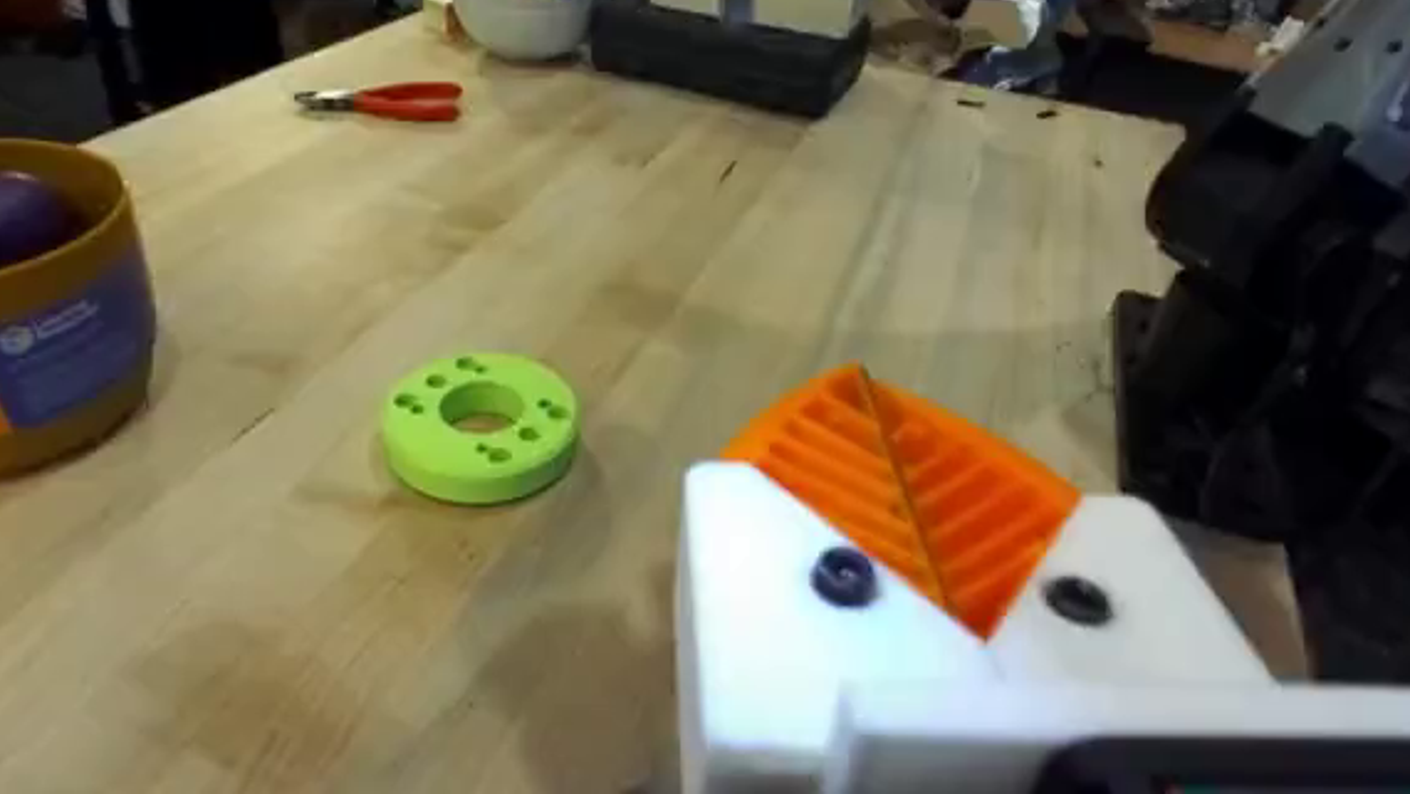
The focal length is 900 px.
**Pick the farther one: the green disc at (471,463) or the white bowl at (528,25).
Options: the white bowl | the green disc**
the white bowl

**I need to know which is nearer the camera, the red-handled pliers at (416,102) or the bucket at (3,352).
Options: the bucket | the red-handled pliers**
the bucket

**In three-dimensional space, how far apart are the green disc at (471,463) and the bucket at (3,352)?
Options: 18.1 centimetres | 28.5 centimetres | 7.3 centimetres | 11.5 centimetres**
18.1 centimetres

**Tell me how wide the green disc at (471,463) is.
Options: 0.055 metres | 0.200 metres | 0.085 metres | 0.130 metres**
0.085 metres

